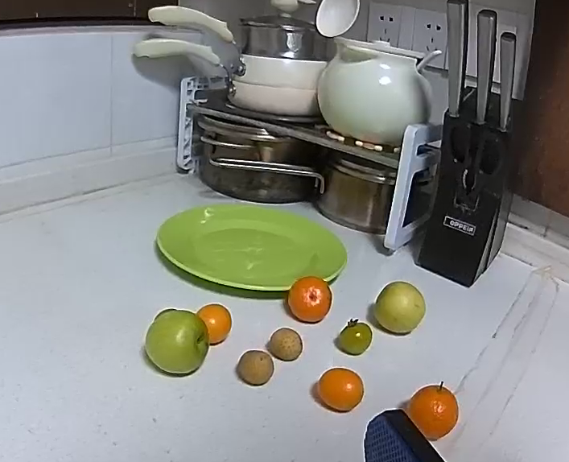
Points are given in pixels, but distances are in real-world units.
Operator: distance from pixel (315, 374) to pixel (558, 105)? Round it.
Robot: Approx. 52 cm
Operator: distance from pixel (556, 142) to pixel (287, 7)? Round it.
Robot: Approx. 45 cm
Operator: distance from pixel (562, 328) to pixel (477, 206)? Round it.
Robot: Approx. 19 cm
